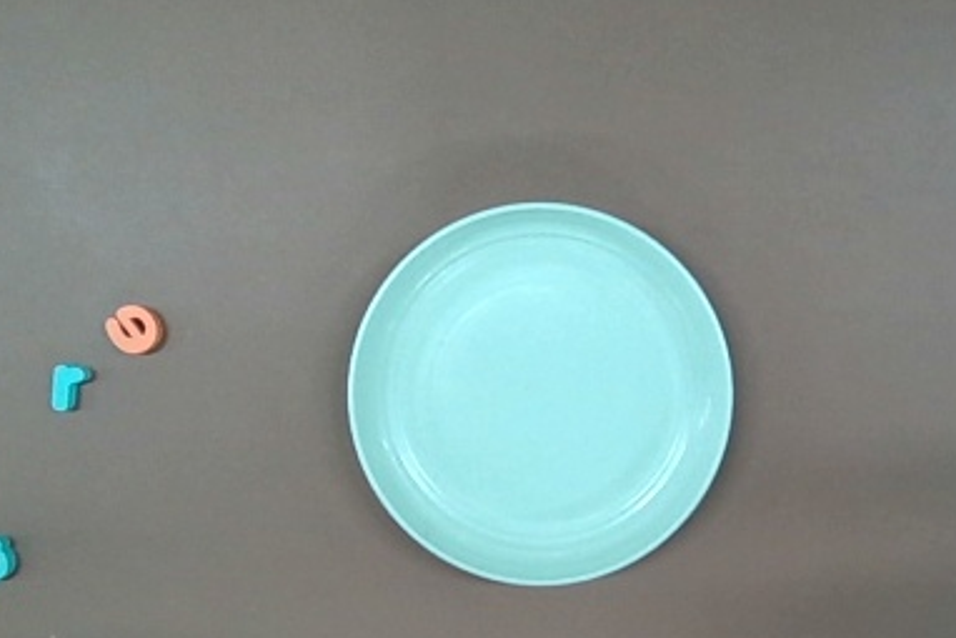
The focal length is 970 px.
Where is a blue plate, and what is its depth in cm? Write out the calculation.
Location: (544, 389)
Edges: (406, 259), (676, 530)
Size in pixels = sqrt((676 - 406)**2 + (530 - 259)**2) = 383 px
True size ~ 19.8 cm
Distance from the camera = focal length * true size / size in pixels = 970 * 19.8 / 383 = 50.1 cm
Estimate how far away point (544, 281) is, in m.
0.510
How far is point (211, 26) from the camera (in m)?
0.494
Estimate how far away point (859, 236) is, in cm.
51.3
